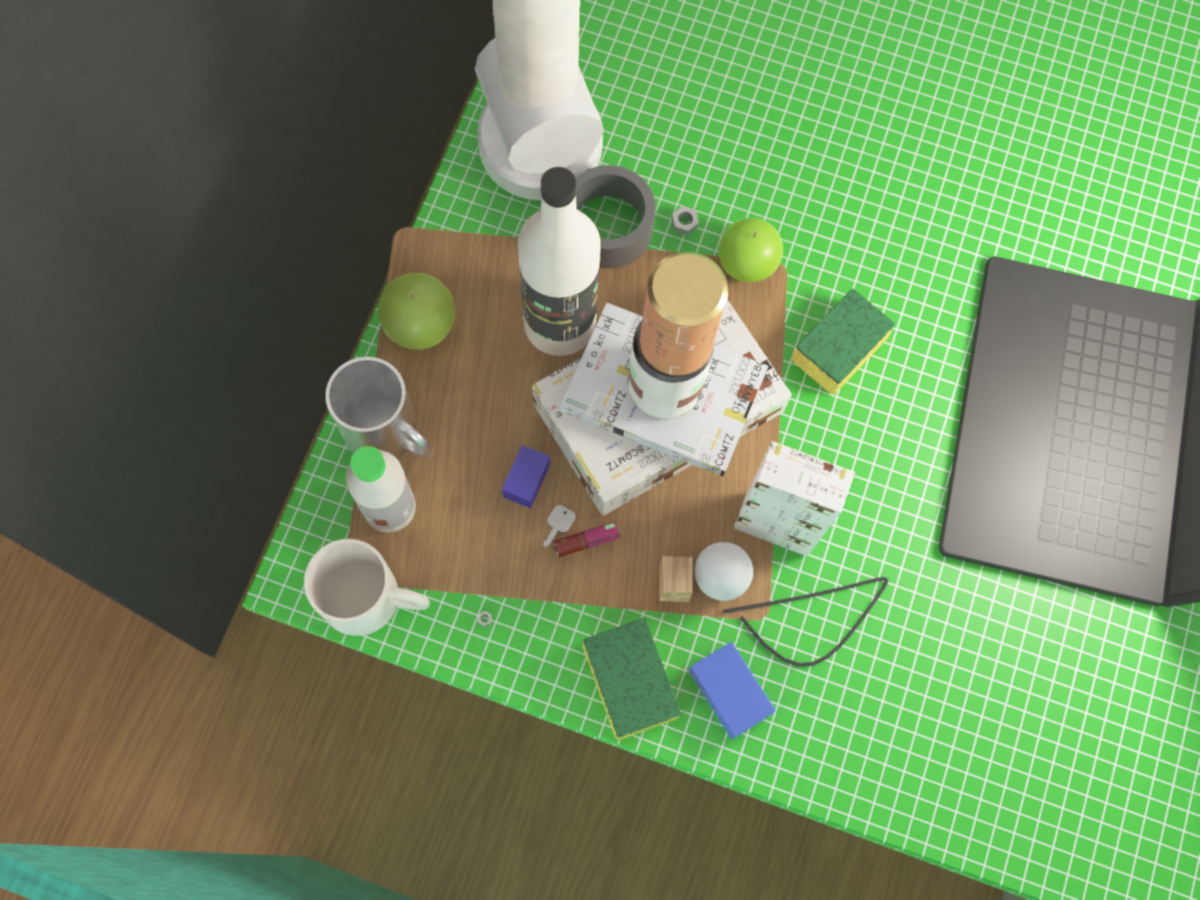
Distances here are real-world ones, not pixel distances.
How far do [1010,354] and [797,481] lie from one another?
35.8cm

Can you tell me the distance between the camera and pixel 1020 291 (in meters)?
1.42

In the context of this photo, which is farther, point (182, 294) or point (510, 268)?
point (182, 294)

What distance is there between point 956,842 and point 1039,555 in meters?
0.29

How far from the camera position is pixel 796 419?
1382 mm

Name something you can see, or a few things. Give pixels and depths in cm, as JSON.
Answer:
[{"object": "laptop", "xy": [1080, 436], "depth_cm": 137.0}, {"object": "key", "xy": [559, 522], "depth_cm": 133.9}]

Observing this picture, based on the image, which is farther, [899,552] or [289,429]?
[289,429]

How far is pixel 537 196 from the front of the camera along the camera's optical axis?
1.44 metres

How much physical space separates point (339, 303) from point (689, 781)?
0.97 metres

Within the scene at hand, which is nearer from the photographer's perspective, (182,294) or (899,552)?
(899,552)

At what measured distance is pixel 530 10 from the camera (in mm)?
1173

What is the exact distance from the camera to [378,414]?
1368 mm

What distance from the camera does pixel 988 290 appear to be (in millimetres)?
1418

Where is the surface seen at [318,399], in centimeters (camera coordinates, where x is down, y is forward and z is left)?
(-8.6, 226.8, 47.9)

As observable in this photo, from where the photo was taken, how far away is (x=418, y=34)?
6.956ft

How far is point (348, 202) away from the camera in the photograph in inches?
81.49

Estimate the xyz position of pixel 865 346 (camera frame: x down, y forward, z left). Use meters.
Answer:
(-0.106, 1.366, -0.272)

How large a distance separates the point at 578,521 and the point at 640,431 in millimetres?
118
